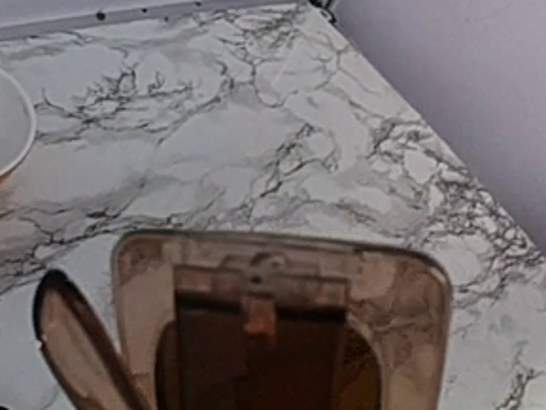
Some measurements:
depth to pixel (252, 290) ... 3 in
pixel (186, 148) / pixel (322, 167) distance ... 5 in
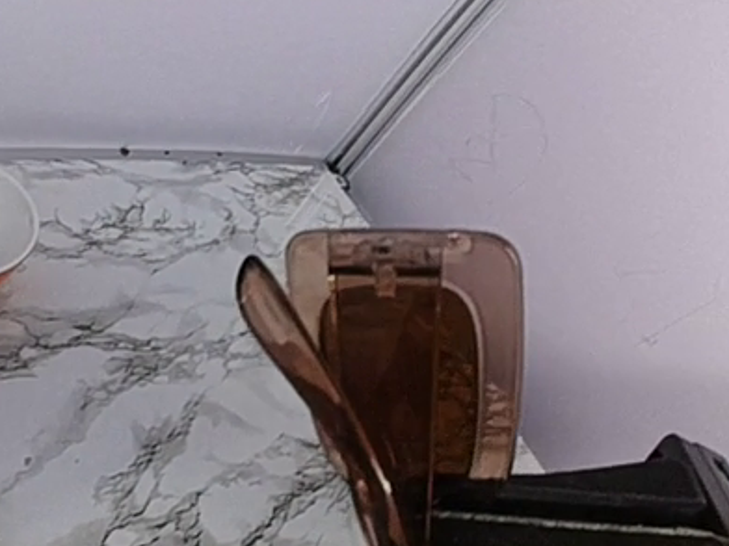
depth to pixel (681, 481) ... 5 in
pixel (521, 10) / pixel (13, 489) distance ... 29 in
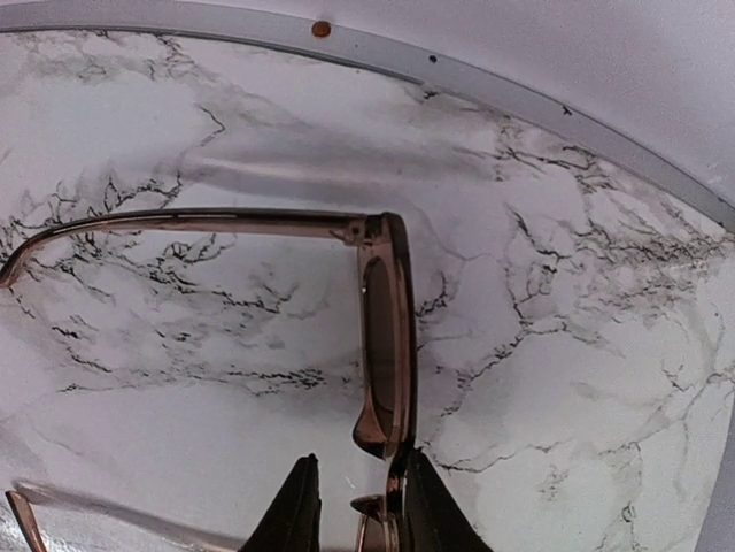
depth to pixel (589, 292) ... 6 in
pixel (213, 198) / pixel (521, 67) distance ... 6 in
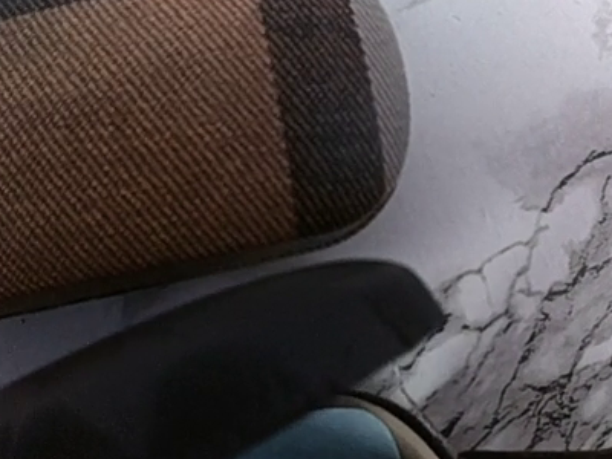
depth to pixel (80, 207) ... 3 in
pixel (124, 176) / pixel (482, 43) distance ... 4 in
